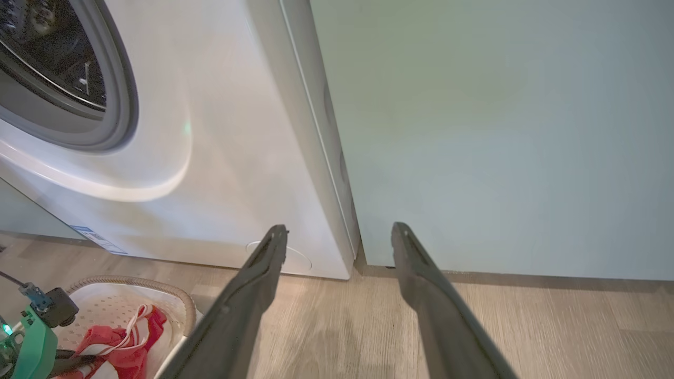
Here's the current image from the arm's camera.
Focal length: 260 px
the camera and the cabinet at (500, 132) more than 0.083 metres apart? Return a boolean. true
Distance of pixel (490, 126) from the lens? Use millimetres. 187
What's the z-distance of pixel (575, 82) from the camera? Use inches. 6.1
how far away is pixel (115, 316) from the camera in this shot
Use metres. 0.450
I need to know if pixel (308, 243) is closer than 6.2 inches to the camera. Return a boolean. false
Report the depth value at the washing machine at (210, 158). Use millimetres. 262
